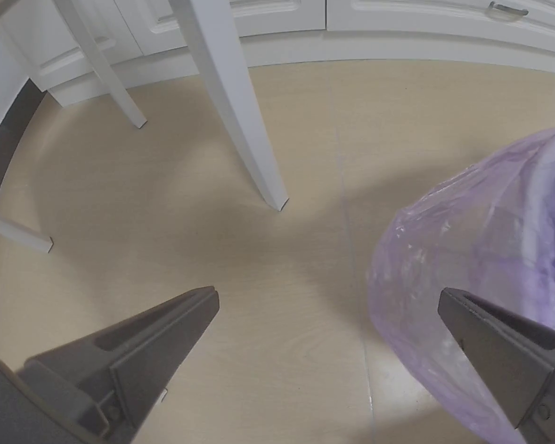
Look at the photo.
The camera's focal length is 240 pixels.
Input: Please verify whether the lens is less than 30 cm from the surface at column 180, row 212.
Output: No
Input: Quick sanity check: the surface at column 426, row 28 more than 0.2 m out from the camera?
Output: Yes
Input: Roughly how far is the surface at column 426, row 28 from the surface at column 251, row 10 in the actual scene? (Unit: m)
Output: 0.357 m
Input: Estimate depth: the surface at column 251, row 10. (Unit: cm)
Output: 34.7 cm
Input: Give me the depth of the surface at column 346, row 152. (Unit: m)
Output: 0.380 m
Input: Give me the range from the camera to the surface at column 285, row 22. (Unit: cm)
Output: 36.7 cm
